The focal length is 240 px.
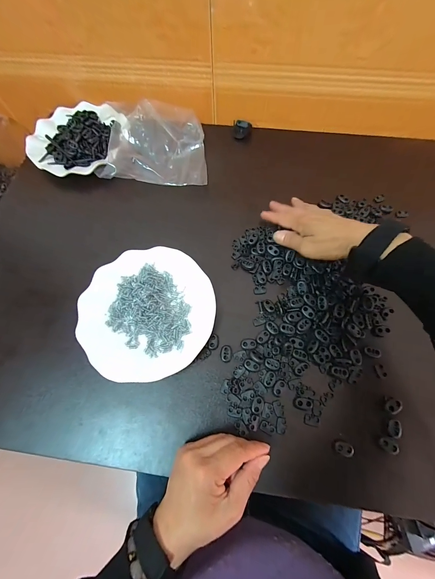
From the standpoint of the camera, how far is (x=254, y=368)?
32.0cm

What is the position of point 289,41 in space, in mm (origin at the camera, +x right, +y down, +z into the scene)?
(112, -387, 373)

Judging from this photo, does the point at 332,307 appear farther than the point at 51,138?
No

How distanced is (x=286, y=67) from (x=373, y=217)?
11.49 inches

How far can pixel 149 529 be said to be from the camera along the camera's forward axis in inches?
9.67

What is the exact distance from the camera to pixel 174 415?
30.5 centimetres

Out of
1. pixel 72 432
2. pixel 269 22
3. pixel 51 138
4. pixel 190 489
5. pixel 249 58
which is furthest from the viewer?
pixel 51 138

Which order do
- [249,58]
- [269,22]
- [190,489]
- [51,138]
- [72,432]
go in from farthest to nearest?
[51,138] → [249,58] → [269,22] → [72,432] → [190,489]

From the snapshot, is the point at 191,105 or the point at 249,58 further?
the point at 191,105

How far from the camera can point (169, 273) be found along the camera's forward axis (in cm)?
36.5

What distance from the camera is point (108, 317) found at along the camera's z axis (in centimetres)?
33.9

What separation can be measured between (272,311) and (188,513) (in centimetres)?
24.2

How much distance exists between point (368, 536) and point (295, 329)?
2.075ft

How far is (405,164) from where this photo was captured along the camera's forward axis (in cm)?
56.5

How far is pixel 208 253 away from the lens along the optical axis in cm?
56.2

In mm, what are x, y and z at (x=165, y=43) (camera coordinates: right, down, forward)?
(-83, -394, 384)

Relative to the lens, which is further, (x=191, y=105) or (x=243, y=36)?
(x=191, y=105)

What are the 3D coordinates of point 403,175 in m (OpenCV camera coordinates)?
(0.443, -0.273, 0.571)

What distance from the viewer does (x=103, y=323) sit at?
33.1 centimetres

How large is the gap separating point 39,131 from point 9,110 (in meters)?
0.155

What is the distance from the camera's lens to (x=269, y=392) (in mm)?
311

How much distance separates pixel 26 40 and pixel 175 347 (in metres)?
0.562

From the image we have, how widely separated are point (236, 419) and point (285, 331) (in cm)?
12.9
